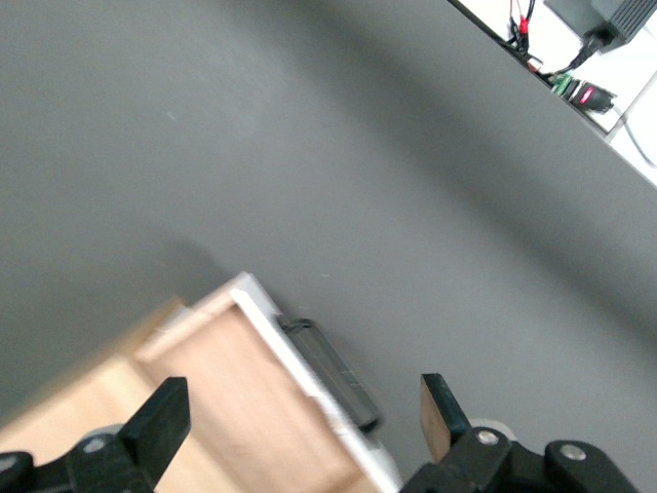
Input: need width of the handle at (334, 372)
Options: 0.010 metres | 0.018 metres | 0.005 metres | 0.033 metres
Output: 0.033 metres
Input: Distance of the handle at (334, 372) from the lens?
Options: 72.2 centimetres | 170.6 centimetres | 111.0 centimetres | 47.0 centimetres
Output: 47.0 centimetres
